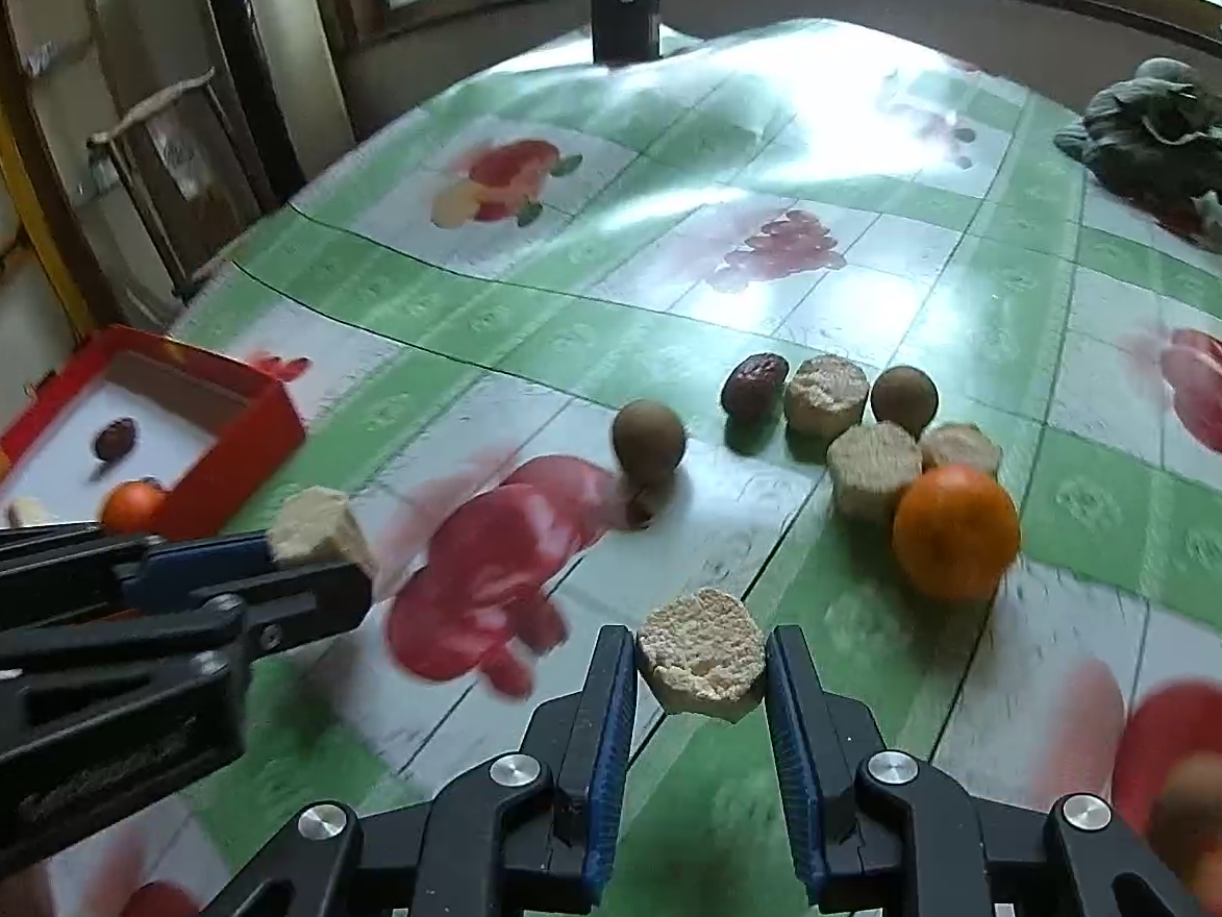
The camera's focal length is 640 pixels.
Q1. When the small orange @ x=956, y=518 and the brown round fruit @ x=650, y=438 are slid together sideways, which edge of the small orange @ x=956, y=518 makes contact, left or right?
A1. left

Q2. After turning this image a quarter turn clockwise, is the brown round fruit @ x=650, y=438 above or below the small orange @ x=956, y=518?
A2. above

